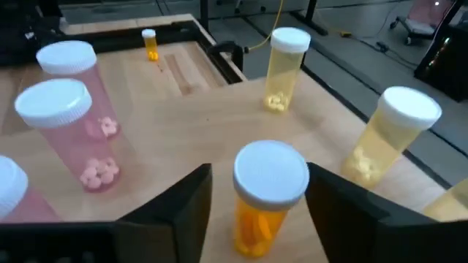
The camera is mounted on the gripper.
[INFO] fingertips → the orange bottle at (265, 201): 3.3 centimeters
